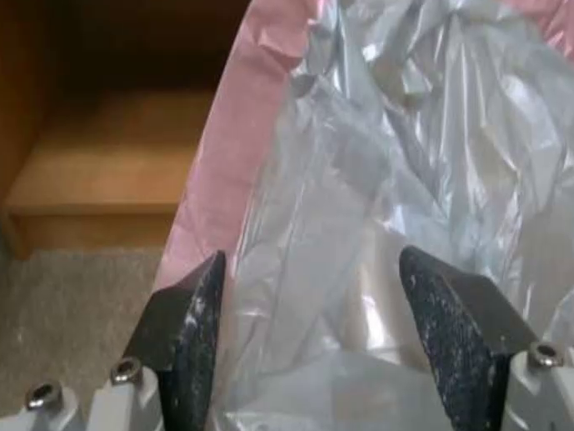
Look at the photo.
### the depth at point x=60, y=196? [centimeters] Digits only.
49.5

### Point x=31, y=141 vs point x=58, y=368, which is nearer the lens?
point x=58, y=368

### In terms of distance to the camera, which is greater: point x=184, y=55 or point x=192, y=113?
point x=184, y=55

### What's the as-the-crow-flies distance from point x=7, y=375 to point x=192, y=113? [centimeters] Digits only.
34.2

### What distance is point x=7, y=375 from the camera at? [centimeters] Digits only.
43.2

